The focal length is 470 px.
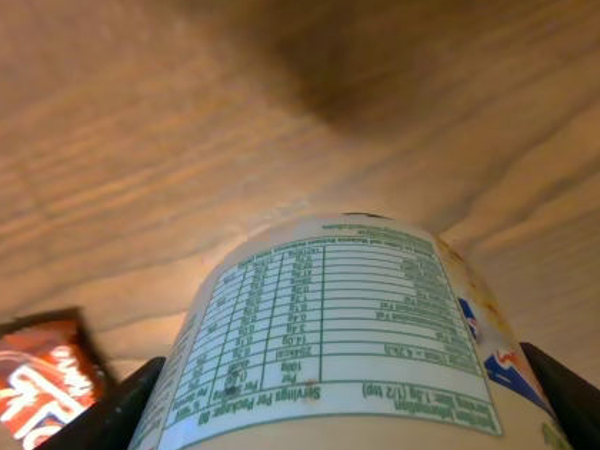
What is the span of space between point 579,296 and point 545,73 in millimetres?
103

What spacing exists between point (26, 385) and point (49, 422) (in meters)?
0.020

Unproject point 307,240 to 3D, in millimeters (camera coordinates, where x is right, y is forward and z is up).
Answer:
(2, 82, -3)

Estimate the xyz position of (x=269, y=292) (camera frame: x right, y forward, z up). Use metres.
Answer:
(-0.005, 0.072, -0.010)

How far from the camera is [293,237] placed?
8.5 centimetres

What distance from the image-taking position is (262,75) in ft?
0.617

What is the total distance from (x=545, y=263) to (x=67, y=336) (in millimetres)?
218

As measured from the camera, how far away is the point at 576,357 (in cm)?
21.4

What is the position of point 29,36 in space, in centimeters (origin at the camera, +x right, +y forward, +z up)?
(-10.7, 19.0, 7.5)

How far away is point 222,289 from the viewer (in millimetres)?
82

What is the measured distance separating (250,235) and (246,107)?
0.054 metres

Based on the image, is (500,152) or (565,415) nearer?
(565,415)

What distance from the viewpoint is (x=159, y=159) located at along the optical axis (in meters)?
0.201

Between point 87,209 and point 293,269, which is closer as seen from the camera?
point 293,269

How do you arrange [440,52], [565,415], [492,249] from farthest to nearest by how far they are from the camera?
[492,249] > [440,52] > [565,415]

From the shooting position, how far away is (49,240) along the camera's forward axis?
214 millimetres

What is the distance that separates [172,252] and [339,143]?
0.089 metres

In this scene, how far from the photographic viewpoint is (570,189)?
0.192 meters

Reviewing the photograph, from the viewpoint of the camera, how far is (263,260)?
8.2 centimetres

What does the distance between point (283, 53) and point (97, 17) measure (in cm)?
7.4

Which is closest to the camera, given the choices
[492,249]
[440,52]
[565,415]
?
[565,415]

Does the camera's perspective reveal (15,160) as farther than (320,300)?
Yes

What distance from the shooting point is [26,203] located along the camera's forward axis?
0.210 metres
